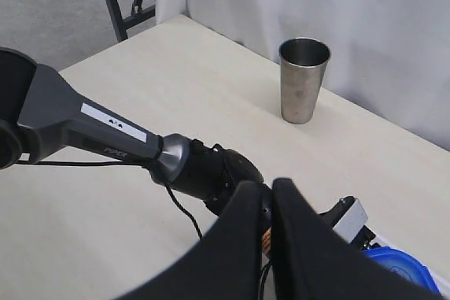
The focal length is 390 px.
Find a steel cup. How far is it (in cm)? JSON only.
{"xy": [303, 80], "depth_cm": 65.5}
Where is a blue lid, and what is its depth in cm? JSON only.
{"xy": [397, 265], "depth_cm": 35.7}
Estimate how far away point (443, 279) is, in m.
0.526
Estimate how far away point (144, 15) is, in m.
1.536
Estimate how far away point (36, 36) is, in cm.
239.4
